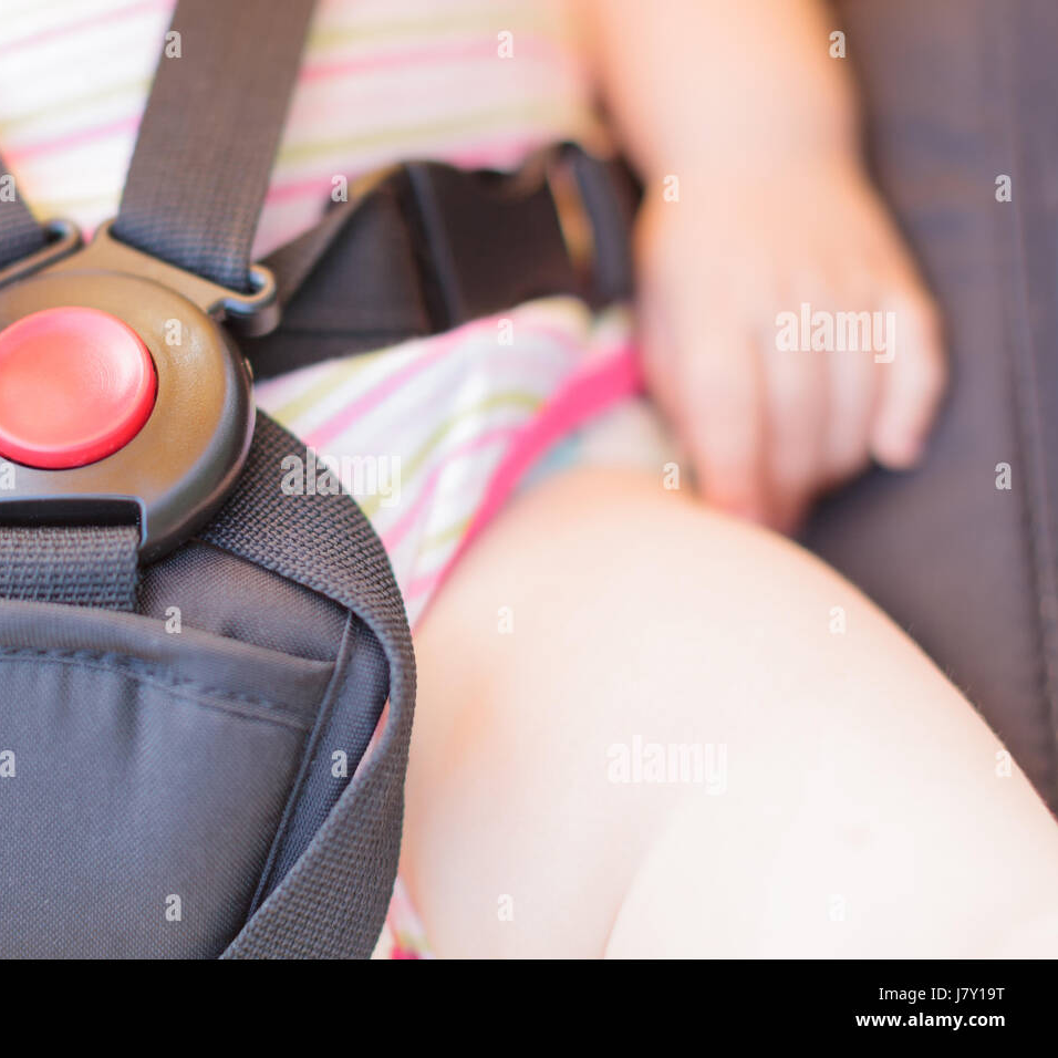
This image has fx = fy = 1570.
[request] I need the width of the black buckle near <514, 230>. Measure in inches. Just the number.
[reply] 1.3
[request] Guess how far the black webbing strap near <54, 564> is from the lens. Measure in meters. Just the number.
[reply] 0.254
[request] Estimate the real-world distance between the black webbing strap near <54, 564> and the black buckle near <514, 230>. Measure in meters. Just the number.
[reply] 0.135
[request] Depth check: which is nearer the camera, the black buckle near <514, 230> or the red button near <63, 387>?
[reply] red button
